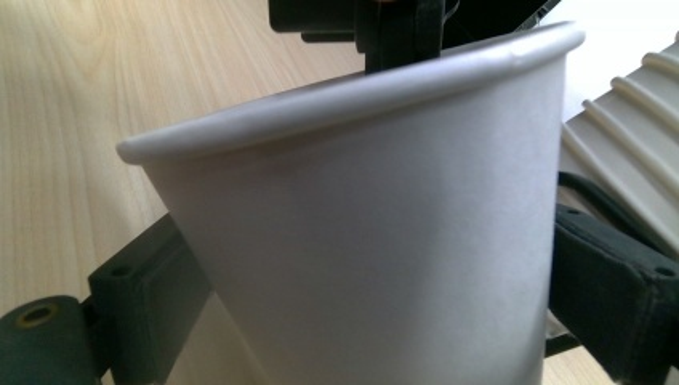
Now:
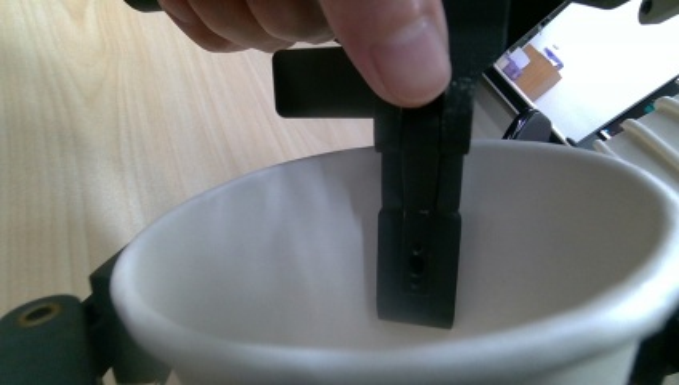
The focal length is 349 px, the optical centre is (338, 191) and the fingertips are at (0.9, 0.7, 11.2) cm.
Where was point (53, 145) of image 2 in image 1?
[54, 115]
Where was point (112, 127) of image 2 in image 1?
[111, 101]
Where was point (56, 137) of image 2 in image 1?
[57, 107]
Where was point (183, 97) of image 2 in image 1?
[179, 73]
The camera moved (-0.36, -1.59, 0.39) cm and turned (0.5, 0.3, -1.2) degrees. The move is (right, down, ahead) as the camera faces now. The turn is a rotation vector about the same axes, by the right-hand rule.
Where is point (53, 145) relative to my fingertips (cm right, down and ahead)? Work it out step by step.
In image 1: (54, 115)
Lens distortion: small
Corrected for the turn = (54, 115) rotated by (-0.5, -0.3, 1.2) degrees = (53, 112)
Parallax in y = 112 - 145 = -33 px
Pixels from centre = 112 - 191 = -79 px
Depth = (focal length * move down - pixels from centre * move ahead) / parallax = (349 * (-1.59) - (-79) * 0.39) / (-33) = (-554.91 - (-30.81)) / (-33) = -524.1 / (-33) = 15.9 cm
Right of the camera: about -13.1 cm
Down from the camera: about -2.2 cm
From the fingertips = (right, down, depth) - fingertips = (-13.1, -2.2, 15.9) - (0.9, 0.7, 11.2) = (-14.0, -2.9, 4.7) cm
Would closing now pinch that exact spot? no
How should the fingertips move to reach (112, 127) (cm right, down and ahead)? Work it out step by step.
In image 1: (111, 101)
Lens distortion: small
Corrected for the turn = (111, 101) rotated by (-0.5, -0.3, 1.2) degrees = (111, 99)
Parallax in y = 99 - 127 = -28 px
Pixels from centre = 99 - 191 = -92 px
Depth = (focal length * move down - pixels from centre * move ahead) / parallax = (349 * (-1.59) - (-92) * 0.39) / (-28) = (-554.91 - (-35.88)) / (-28) = -519.03 / (-28) = 18.5 cm
Right of the camera = (x - centre x) * depth / focal length = (112 - 338) * 18.5 / 349 = -12.0 cm
Down from the camera = (y - centre y) * depth / focal length = (127 - 191) * 18.5 / 349 = -3.4 cm
From the fingertips = (right, down, depth) - fingertips = (-12.0, -3.4, 18.5) - (0.9, 0.7, 11.2) = (-12.9, -4.1, 7.3) cm
Would closing now pinch that exact spot? no
